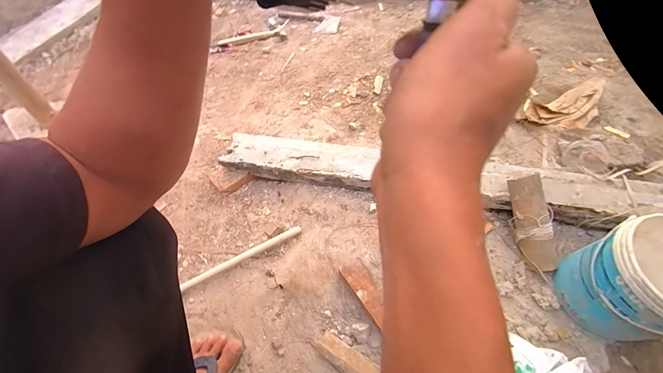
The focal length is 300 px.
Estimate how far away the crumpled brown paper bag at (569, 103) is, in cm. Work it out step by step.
Endpoints: (516, 117), (603, 91)
Real size ≈ 26.4 cm
Size in pixels = √((603 − 516)² + (117 − 91)²) = 91 px
Depth = focal length × real size / size in pixels = 300 × 26.4 / 91 = 87.0 cm
